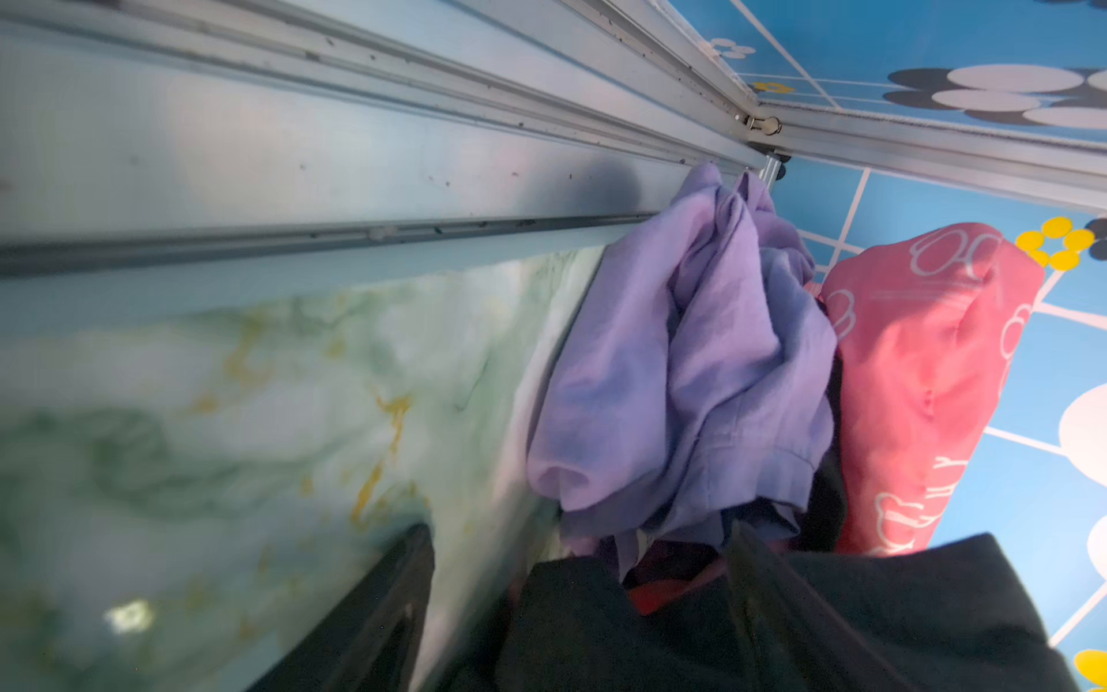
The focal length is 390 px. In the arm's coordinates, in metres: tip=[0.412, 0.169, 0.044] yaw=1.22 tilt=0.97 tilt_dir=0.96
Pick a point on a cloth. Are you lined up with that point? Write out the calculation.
Cloth: at (676, 371)
Spot straight below the gripper: (478, 481)
Error right in the image: about 0.068 m
Error up in the image: about 0.000 m
Image right, in the arm's axes = (cos(yaw), sin(yaw)) = (cos(1.22), sin(1.22)) = (0.344, 0.939)
Image up, in the arm's axes = (-sin(yaw), cos(yaw)) = (-0.939, 0.344)
Move = error right * image right + error up * image up = 0.068 * (0.344, 0.939) + 0.000 * (-0.939, 0.344) = (0.023, 0.064) m
Target = tip + move = (0.412, 0.169) + (0.023, 0.064) = (0.435, 0.233) m
Distance to move = sqrt(0.023^2 + 0.064^2) = 0.068 m
Lined up (within 0.02 m)? 0.068 >= 0.02, so no
